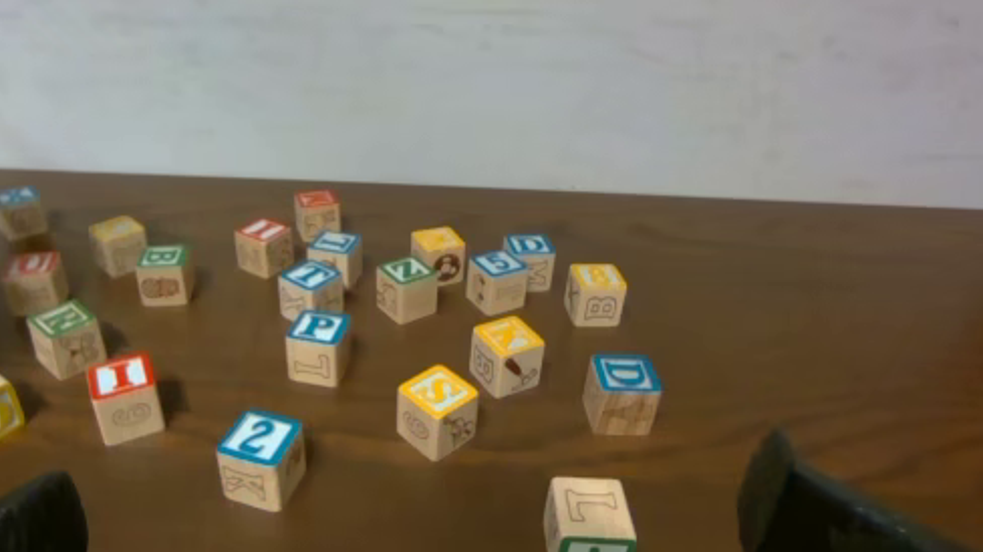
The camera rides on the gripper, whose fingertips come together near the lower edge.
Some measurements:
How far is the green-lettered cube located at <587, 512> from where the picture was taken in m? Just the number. 0.26
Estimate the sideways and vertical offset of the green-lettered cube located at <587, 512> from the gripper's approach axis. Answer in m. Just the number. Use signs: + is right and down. 0.07, 0.12
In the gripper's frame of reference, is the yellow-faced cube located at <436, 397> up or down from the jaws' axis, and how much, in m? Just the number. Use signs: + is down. 0.11
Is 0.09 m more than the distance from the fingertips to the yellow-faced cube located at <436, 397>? no
